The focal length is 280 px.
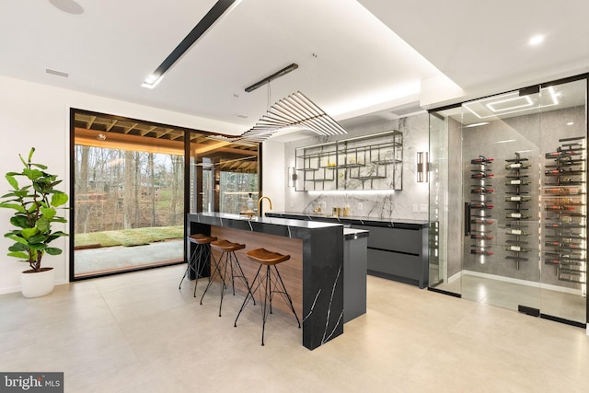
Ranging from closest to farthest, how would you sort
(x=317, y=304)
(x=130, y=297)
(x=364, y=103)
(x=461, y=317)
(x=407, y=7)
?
(x=407, y=7), (x=317, y=304), (x=461, y=317), (x=130, y=297), (x=364, y=103)

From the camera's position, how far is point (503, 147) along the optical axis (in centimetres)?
367

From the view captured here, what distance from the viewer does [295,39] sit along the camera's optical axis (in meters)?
2.96

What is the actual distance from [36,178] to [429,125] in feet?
18.6

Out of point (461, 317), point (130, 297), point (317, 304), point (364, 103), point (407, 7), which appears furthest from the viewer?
point (364, 103)

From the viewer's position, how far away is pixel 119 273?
16.3 ft

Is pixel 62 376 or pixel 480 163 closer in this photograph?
pixel 62 376

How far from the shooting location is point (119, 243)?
16.9 feet

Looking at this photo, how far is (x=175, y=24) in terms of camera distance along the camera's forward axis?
8.93 feet

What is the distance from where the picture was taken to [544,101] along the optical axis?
3.30 metres

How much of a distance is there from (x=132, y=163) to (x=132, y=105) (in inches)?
41.7

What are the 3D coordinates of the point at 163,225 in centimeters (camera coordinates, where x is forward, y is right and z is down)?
(561, -264, 59)

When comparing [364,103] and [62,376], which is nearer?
[62,376]

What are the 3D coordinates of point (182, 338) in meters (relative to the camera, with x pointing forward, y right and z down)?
(2.69, -1.08, 1.37)

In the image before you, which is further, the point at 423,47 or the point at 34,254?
the point at 34,254

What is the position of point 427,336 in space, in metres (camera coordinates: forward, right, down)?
(2.74, 1.31, 1.37)

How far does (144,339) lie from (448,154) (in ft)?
14.9

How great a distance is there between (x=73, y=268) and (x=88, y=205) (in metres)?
1.04

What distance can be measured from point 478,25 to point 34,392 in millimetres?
4431

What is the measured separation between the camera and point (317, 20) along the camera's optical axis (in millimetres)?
2654

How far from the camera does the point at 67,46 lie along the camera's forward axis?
3.14 metres

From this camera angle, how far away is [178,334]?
276 centimetres

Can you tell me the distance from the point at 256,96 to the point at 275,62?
128 cm
